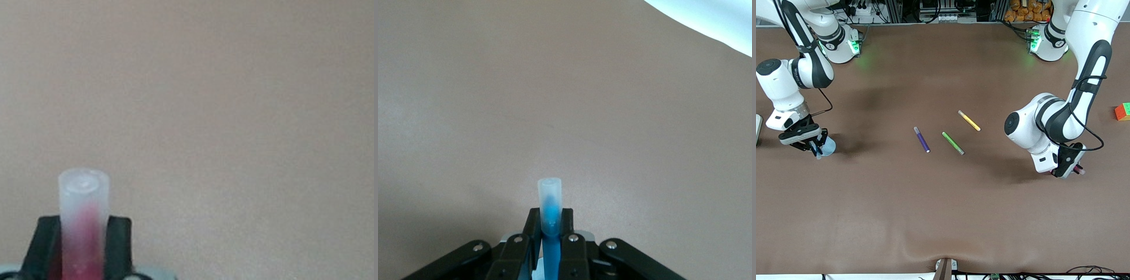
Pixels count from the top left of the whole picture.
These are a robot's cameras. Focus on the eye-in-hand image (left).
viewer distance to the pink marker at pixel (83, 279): 0.158 metres
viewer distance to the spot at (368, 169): 0.321 metres
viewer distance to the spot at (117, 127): 0.399 metres
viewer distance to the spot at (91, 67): 0.445 metres
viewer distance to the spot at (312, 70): 0.371 metres
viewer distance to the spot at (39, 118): 0.432 metres
